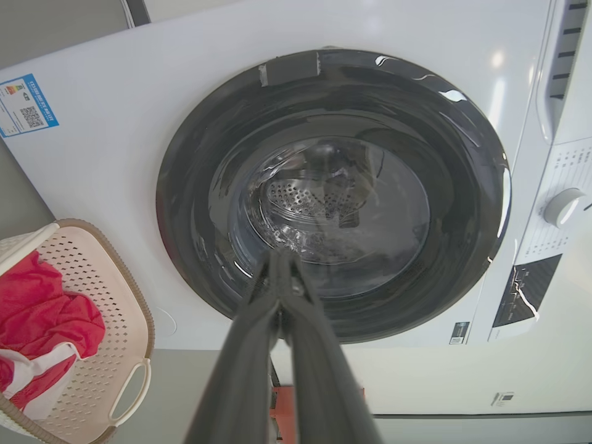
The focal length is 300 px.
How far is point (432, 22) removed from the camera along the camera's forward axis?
0.326 m

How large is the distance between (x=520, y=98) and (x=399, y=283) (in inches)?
12.76

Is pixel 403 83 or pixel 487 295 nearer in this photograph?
pixel 403 83

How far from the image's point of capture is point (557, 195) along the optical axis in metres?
0.442

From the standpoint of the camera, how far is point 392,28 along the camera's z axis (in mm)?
331

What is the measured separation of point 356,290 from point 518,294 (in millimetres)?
299

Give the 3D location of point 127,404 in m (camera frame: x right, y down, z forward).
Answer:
(-0.299, 0.324, 0.501)

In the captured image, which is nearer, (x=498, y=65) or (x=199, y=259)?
(x=498, y=65)

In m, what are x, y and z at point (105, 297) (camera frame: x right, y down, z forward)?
(-0.347, 0.137, 0.525)

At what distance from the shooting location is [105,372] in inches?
20.61

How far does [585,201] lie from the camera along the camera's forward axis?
43.2 centimetres

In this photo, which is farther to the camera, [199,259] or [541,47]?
[199,259]

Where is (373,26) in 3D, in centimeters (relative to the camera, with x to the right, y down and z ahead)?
(8.2, -21.0, 33.0)

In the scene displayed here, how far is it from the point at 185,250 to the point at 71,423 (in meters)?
0.332

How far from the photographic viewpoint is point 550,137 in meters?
0.394

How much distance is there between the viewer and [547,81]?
356 mm

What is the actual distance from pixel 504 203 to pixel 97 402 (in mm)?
718

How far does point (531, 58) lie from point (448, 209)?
20.3 cm

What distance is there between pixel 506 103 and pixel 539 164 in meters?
0.109

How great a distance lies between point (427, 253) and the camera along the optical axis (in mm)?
500

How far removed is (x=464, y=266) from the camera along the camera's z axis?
48.6 cm
